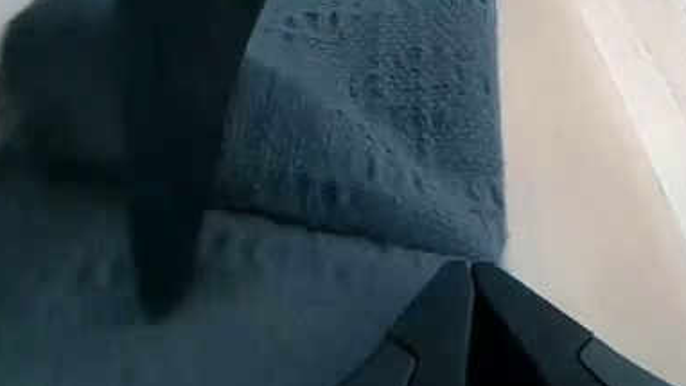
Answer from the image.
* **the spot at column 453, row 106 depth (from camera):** 5.9 inches
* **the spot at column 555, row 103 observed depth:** 6.3 inches
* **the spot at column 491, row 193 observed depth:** 5.5 inches
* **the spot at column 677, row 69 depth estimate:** 6.6 inches
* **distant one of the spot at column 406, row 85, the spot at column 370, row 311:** the spot at column 406, row 85
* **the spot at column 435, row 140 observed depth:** 5.7 inches
